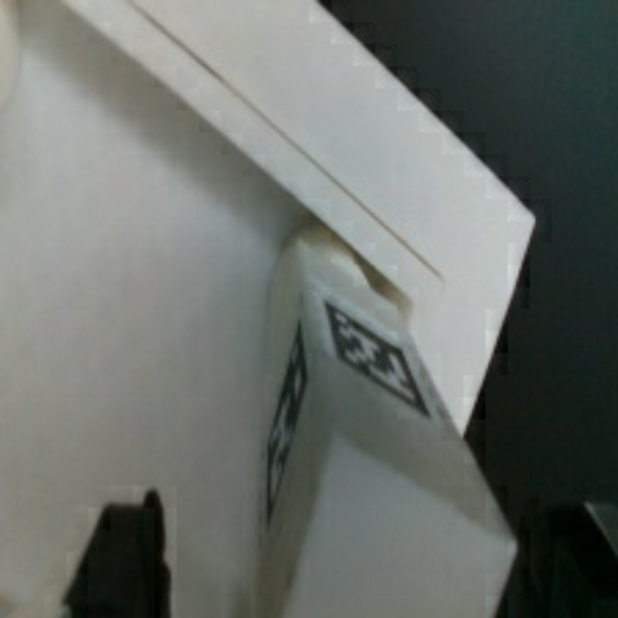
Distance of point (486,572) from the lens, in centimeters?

Maybe 6.3 centimeters.

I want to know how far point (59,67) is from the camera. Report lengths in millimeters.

Point (59,67) sits about 128 millimeters away.

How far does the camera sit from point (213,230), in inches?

5.5 inches, roughly.

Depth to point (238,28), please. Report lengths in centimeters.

Close to 10.6 centimeters.

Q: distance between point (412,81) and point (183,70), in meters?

Around 0.072 meters, point to point.

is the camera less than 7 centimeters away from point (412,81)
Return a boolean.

False

